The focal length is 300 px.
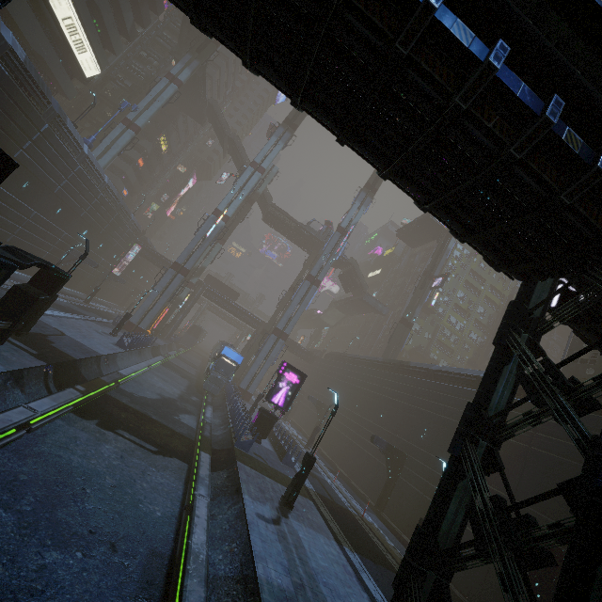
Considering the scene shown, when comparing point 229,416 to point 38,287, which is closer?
point 38,287

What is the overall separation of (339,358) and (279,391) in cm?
3004

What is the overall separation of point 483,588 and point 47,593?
809 inches

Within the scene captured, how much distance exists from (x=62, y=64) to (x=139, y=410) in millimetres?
43791

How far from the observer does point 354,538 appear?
15297mm

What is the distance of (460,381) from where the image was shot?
26.2m

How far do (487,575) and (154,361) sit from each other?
3007 centimetres

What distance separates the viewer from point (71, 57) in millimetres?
35219

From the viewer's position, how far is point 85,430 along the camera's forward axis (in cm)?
1245

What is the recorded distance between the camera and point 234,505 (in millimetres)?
12125

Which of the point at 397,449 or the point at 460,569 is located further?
the point at 397,449

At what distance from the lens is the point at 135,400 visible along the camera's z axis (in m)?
19.3

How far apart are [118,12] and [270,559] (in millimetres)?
57037

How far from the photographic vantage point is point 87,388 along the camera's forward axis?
1451 cm

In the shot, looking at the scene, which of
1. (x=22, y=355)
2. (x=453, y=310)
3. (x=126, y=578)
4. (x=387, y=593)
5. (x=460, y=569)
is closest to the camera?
(x=460, y=569)

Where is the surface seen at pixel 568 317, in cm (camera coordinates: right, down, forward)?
(723, 44, 813)

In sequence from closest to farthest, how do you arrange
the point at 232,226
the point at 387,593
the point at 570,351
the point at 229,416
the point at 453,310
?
the point at 387,593, the point at 229,416, the point at 570,351, the point at 232,226, the point at 453,310

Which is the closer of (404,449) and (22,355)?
(22,355)

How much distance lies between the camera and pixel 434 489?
2191cm

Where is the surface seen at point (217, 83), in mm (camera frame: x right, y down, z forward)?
(-18149, -47476, 65625)

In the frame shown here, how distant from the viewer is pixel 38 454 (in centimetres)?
952

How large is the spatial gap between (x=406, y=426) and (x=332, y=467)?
883 centimetres

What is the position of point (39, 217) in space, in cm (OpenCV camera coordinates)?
(-2512, -798, 2886)
